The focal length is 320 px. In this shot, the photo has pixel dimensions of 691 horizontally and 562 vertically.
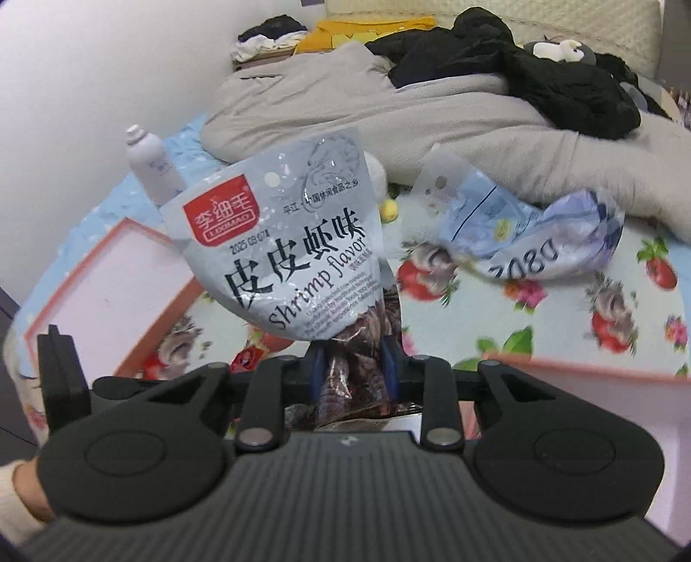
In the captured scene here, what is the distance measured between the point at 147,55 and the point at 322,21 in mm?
941

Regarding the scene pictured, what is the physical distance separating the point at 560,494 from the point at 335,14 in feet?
6.547

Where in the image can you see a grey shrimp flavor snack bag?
[285, 242]

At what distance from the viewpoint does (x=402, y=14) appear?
1267 millimetres

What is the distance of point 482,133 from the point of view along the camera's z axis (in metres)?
0.455

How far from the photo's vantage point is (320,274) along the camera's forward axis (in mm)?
128

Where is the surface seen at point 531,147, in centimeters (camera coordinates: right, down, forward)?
(28.4, -18.8, 42.3)

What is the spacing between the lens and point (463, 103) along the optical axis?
493 millimetres

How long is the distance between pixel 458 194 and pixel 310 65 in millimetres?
715

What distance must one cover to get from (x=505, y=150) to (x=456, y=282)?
0.230 m

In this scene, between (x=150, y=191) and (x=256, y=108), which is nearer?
(x=150, y=191)

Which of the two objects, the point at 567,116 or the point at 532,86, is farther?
the point at 532,86

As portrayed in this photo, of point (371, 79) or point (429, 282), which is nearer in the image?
point (429, 282)

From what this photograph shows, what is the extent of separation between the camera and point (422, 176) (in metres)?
0.425

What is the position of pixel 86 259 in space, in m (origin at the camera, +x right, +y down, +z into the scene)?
(-0.531, -0.015, 0.481)

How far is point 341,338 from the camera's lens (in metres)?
0.128

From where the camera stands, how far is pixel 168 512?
3.2 centimetres

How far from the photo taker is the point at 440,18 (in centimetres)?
121.2
